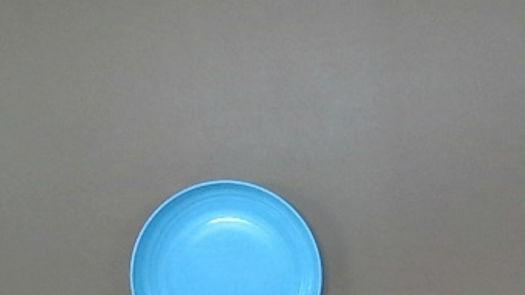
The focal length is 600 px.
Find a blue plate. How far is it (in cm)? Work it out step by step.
Location: (224, 275)
Opposite edges: (129, 275), (323, 275)
Apparent size = 323 - 129 = 194 px
Physical size ~ 20.0 cm
Distance from the camera = focal length * physical size / apparent size = 600 * 20.0 / 194 = 61.9 cm
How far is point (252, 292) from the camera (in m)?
0.63
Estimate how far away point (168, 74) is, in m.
0.63
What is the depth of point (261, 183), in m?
0.63
